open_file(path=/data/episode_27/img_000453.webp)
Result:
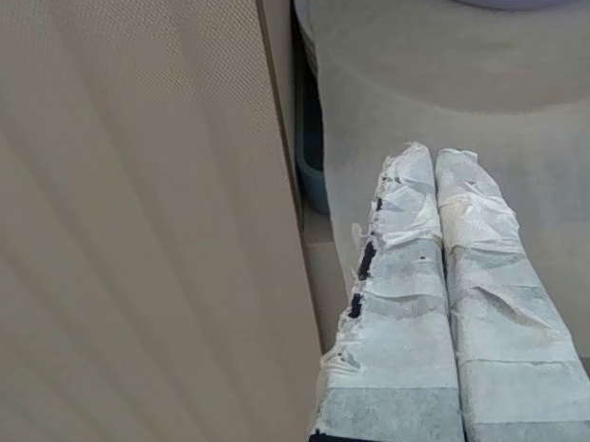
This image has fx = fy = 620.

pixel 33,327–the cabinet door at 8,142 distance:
0.17 m.
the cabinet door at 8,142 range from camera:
0.29 m.
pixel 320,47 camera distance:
0.38 m.
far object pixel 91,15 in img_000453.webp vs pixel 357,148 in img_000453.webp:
Pixel 357,148 in img_000453.webp.
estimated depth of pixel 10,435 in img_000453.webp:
0.59 m.
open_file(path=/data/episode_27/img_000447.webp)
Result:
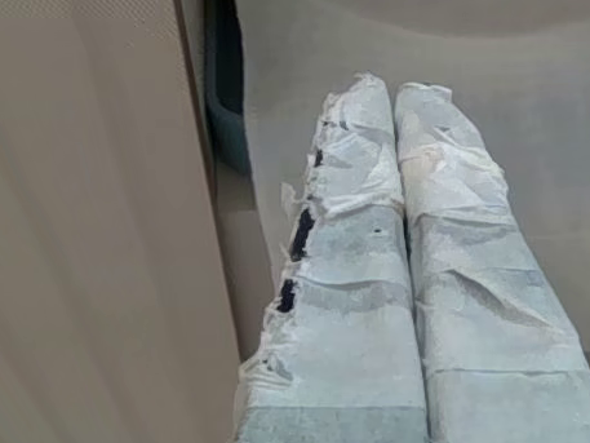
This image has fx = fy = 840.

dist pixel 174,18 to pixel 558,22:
0.19 m.
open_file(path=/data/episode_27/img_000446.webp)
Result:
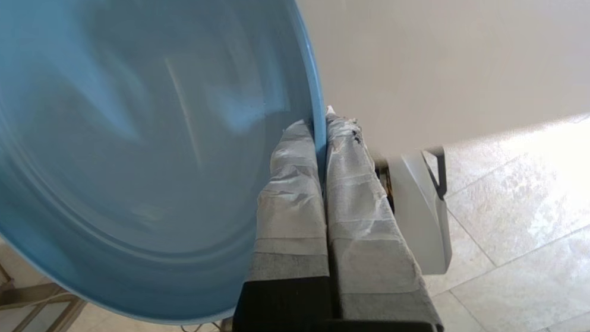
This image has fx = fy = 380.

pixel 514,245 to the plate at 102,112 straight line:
1.41 m.
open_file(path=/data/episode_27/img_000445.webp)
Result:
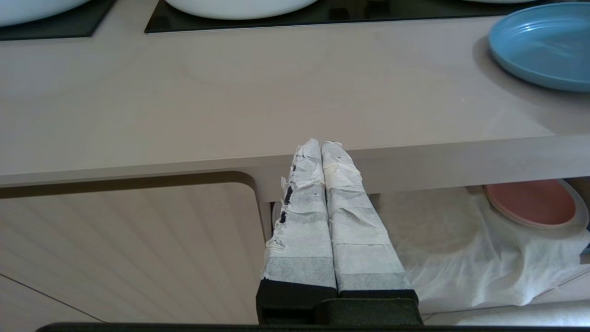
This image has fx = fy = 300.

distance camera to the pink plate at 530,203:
0.75 m.
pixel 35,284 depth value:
0.48 m.
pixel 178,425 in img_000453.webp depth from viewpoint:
0.56 m.
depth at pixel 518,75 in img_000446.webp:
0.18 m.
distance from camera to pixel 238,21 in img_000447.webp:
0.38 m.
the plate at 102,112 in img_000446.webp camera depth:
0.19 m.
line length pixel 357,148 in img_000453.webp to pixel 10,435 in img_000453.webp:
0.43 m.
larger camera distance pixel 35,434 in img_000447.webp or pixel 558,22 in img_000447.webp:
Pixel 35,434 in img_000447.webp.
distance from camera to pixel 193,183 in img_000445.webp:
0.33 m.
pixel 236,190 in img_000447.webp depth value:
0.38 m.
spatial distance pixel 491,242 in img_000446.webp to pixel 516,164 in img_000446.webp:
0.30 m.
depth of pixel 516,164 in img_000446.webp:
1.15 m.
